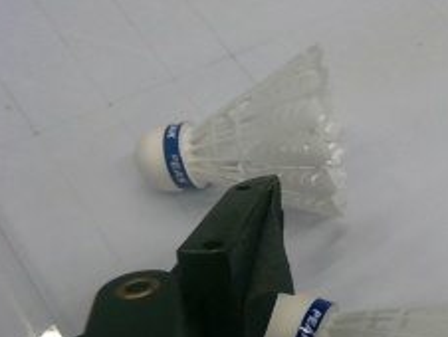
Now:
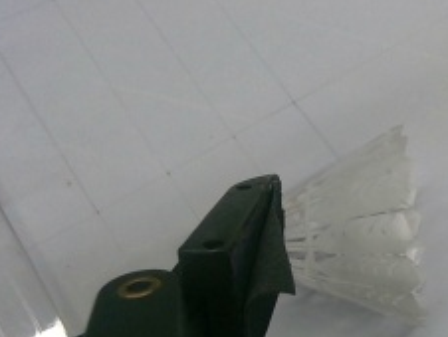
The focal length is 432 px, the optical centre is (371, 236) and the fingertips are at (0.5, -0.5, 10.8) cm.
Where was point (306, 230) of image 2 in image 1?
[232, 144]
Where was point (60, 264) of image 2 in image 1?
out of view
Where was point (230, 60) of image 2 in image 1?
[174, 18]
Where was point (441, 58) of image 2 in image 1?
[363, 31]
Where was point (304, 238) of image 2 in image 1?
[231, 151]
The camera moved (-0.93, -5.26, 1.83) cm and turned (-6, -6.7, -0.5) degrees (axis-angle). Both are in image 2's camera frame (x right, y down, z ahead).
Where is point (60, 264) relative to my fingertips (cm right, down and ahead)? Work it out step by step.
Match in image 1: out of view, so can't triangulate
Depth ≈ 15.9 cm
Right of the camera ≈ -11.6 cm
Down from the camera ≈ 1.0 cm
Offset = (right, down, depth) - fingertips = (-11.6, 1.0, 15.9) - (0.5, -0.5, 10.8) = (-12.1, 1.5, 5.1) cm
Between the fingers? no
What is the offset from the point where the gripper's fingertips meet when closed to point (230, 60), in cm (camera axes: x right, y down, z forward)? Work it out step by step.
Match in image 1: (174, 18)
Lens distortion: small
Without the rotation = (174, 18) rotated by (6, 6.7, 0.5) degrees = (225, -32)
Shift in y = -32 - 60 = -92 px
Pixels from centre = -32 - 236 = -268 px
Depth = (focal length × move down - pixels from centre × move ahead) / shift = (432 × (-5.26) - (-268) × 1.83) / (-92) = (-2272.32 - (-490.44)) / (-92) = -1781.88 / (-92) = 19.4 cm
Right of the camera = (x - centre x) × depth / focal length = (230 - 371) × 19.4 / 432 = -6.3 cm
Down from the camera = (y - centre y) × depth / focal length = (60 - 236) × 19.4 / 432 = -7.9 cm
Offset = (right, down, depth) - fingertips = (-6.3, -7.9, 19.4) - (0.5, -0.5, 10.8) = (-6.8, -7.4, 8.6) cm
Between the fingers? no
